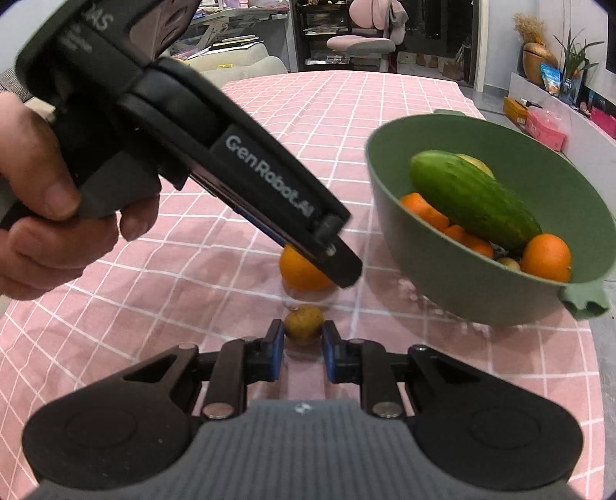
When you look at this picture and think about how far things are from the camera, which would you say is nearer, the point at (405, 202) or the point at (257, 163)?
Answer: point at (257, 163)
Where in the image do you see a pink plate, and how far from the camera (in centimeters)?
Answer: not found
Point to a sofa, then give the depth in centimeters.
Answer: (239, 62), 106 cm
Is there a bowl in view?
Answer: yes
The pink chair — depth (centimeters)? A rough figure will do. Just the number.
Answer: 144
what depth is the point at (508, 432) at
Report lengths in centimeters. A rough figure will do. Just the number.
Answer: 4
